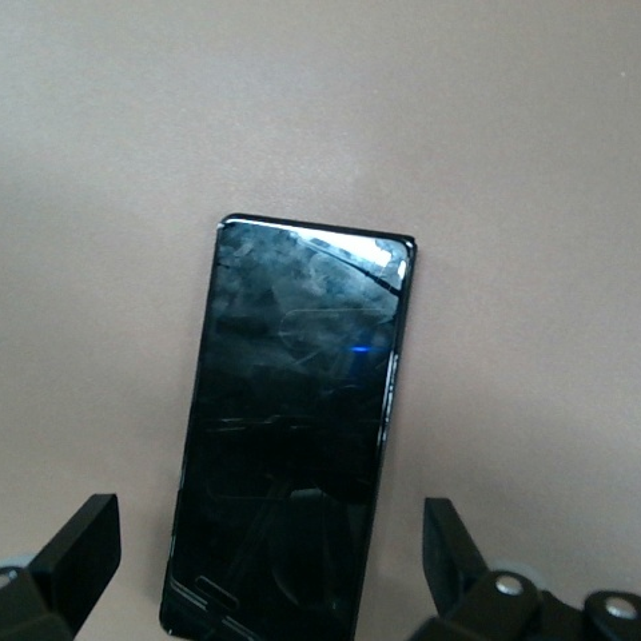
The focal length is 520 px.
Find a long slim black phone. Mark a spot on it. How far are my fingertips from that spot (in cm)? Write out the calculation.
Where the fingertips would meet: pixel (276, 510), depth ≈ 16.4 cm
Long slim black phone: pixel (309, 299), depth ≈ 18.4 cm
Forward = object depth − fingertip depth = 18.4 − 16.4 = 2.0 cm
Right of the fingertips ≈ 1.0 cm
Down from the fingertips ≈ -6.8 cm
Distance = √(forward² + right² + down²) = √(2.0² + 1.0² + (-6.8)²) = 7.2 cm
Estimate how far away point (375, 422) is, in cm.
18.2
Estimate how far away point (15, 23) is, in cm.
20.5
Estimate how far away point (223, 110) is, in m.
0.196
